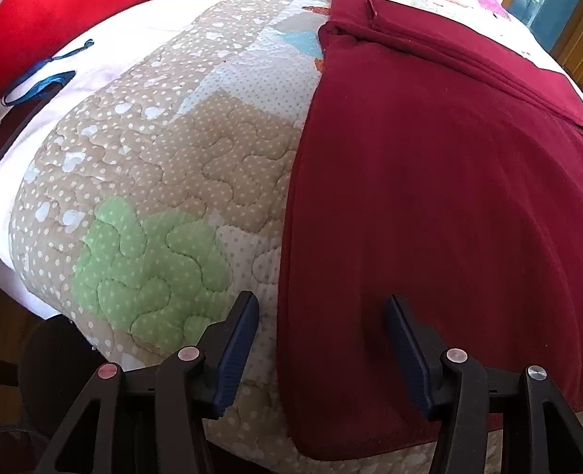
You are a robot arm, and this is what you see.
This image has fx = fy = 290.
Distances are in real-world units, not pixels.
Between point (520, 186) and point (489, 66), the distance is 17 centimeters.
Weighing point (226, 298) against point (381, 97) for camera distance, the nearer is point (226, 298).
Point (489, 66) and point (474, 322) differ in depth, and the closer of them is point (474, 322).
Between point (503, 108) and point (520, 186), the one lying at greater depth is point (503, 108).
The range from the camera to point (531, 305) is 11 centimeters.
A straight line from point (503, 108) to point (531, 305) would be 20 centimeters long.
